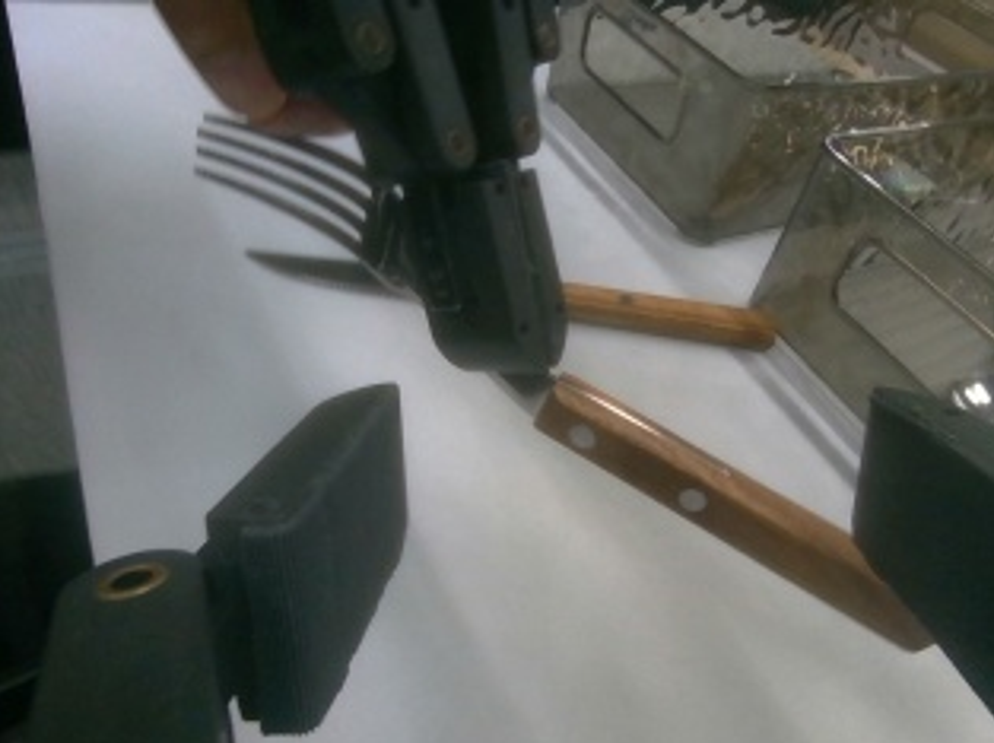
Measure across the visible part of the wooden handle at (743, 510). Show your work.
Actual size ≈ 1.4 cm
Opposite edges: (725, 542), (759, 485)
Apparent size = √((759 − 725)² + (542 − 485)²) = 66 px
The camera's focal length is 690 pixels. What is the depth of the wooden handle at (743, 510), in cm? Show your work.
Depth = focal length × actual size / apparent size = 690 × 1.4 / 66 = 14.6 cm
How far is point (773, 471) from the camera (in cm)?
23.8
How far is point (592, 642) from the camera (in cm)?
18.6
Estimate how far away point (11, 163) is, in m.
1.241
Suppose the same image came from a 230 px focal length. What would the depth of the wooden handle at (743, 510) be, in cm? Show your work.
Depth = focal length × actual size / apparent size = 230 × 1.4 / 66 = 4.9 cm
